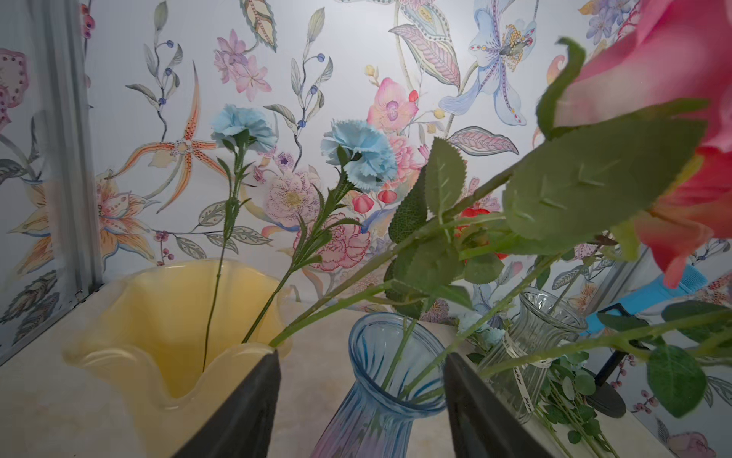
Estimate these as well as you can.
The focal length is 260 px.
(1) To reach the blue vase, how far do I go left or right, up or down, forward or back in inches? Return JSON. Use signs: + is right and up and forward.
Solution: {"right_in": 0.3, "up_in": -6.3, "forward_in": 2.4}
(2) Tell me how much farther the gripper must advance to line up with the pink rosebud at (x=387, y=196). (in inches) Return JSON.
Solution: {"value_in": 17.0}
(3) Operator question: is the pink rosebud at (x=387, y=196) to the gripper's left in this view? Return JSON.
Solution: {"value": false}
